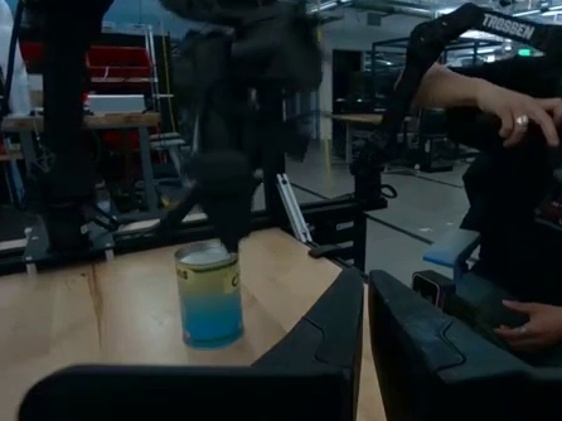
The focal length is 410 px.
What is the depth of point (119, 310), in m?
0.509
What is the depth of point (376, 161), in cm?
88.9
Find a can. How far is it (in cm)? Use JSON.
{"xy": [209, 282], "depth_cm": 40.5}
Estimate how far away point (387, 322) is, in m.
0.086
